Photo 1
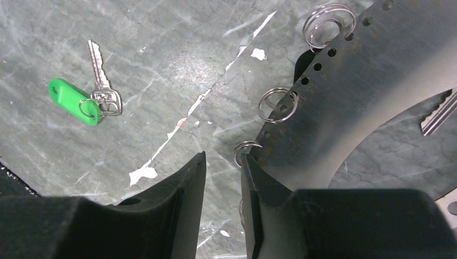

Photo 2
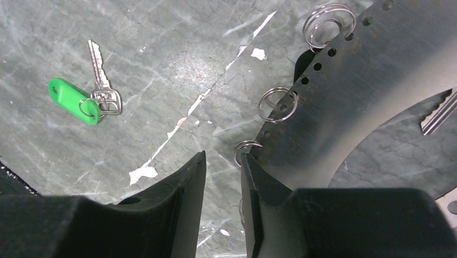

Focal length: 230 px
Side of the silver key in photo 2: right.
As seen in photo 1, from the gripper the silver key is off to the right.
